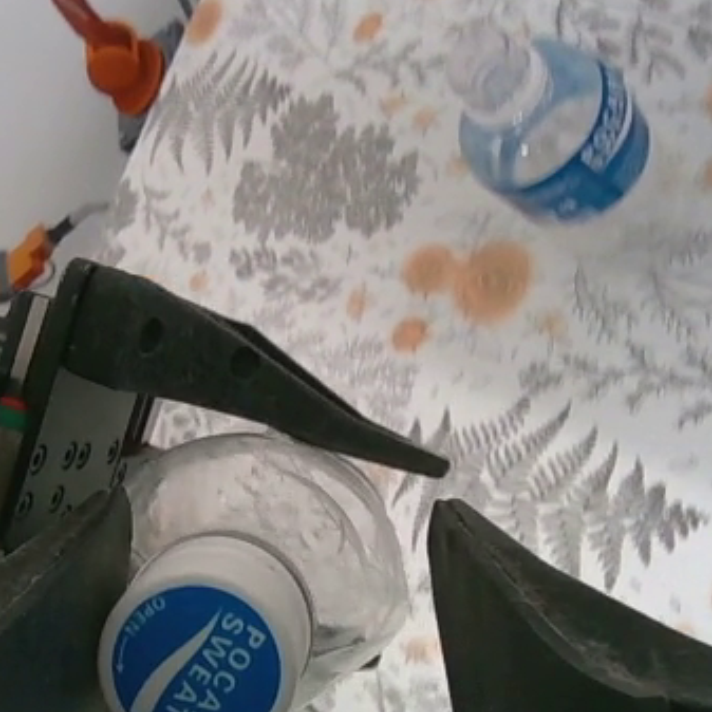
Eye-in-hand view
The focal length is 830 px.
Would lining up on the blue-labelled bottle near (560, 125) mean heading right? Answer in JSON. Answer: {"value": true}
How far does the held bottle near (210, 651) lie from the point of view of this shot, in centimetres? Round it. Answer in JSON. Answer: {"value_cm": 12}
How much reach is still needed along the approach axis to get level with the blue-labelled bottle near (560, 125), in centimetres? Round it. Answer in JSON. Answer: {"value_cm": 19}
